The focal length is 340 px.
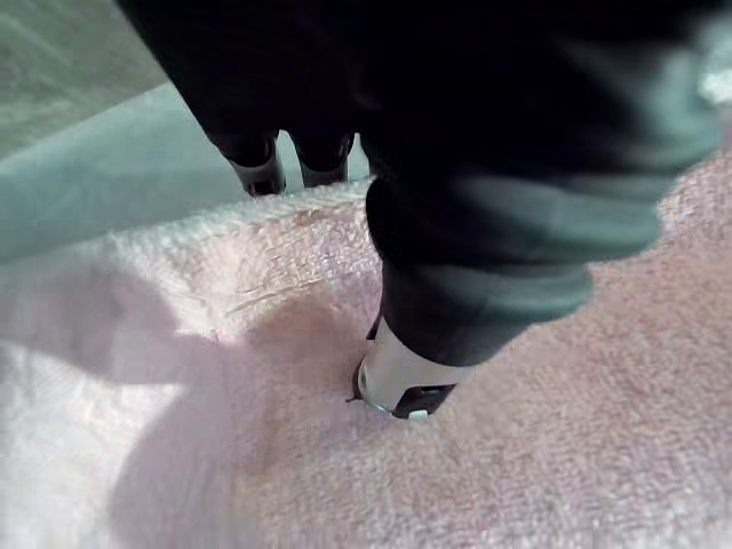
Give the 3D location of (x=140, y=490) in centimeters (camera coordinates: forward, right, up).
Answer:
(11.9, -8.0, -6.9)

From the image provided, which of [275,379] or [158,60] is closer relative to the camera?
[158,60]

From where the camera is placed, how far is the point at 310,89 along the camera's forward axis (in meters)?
0.08

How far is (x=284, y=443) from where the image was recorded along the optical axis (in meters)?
0.11

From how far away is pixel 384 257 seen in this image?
0.231 ft

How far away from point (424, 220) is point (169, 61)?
6.6 centimetres

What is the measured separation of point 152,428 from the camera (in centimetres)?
12.3

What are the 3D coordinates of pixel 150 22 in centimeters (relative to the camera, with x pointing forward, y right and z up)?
(6.6, -4.3, 5.1)

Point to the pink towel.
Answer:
(229, 412)

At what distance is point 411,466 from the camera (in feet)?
0.30

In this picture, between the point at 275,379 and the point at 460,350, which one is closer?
the point at 460,350

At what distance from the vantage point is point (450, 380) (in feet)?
0.24

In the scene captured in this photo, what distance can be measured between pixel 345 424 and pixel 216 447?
4.7 centimetres

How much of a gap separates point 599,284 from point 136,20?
0.438 feet

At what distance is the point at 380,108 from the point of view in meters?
0.06

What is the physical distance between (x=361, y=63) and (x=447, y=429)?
8.7cm

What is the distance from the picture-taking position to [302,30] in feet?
0.21

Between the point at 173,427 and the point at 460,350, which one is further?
the point at 173,427
